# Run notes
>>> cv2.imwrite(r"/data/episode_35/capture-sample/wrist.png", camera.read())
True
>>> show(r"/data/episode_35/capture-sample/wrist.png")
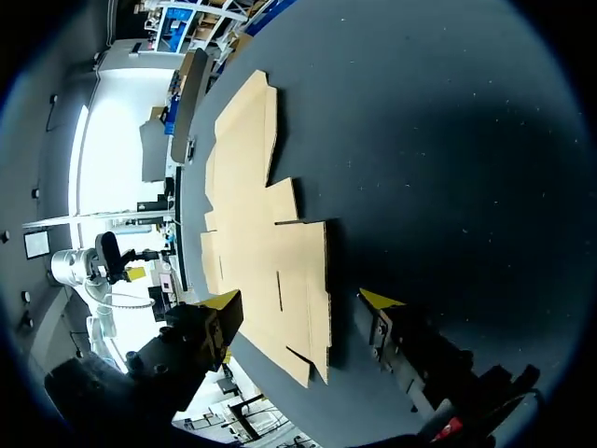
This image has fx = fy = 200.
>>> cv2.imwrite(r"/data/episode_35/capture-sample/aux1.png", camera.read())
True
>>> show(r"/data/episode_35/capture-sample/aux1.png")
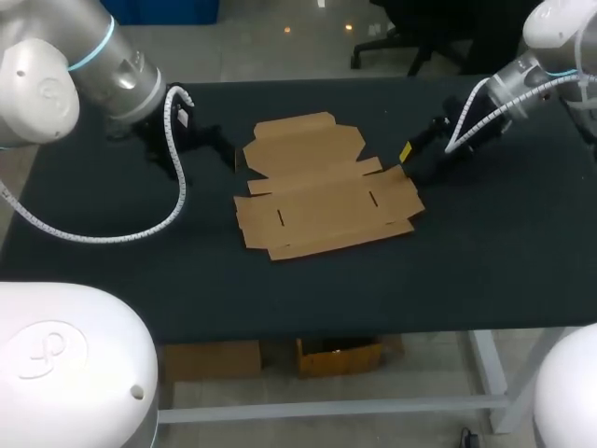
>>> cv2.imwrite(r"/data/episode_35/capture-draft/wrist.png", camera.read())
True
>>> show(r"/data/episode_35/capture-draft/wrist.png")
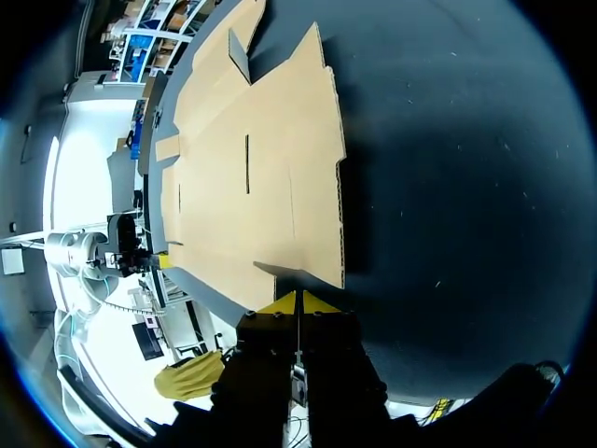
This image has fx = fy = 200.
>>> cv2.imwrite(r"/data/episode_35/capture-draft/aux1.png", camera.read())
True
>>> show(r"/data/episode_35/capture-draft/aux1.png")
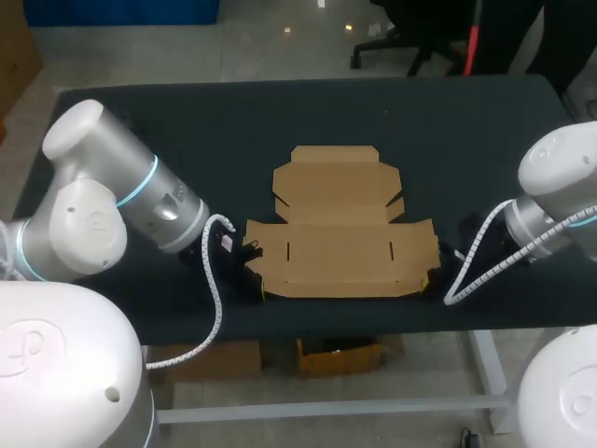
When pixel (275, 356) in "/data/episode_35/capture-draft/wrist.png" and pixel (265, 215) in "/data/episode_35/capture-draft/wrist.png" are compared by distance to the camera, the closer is pixel (275, 356) in "/data/episode_35/capture-draft/wrist.png".
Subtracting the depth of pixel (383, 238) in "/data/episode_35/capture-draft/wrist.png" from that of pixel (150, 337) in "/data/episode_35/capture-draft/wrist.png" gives 187.3 cm.
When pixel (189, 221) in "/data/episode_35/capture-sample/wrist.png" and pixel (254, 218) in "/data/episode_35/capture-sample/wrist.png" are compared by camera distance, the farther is pixel (189, 221) in "/data/episode_35/capture-sample/wrist.png".
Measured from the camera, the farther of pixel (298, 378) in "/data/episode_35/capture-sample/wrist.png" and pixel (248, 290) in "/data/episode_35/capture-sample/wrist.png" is pixel (248, 290) in "/data/episode_35/capture-sample/wrist.png".
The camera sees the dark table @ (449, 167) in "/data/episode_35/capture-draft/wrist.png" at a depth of 5.5 cm.
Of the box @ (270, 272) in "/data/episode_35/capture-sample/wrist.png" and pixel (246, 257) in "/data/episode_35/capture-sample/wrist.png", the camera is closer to the box @ (270, 272) in "/data/episode_35/capture-sample/wrist.png".
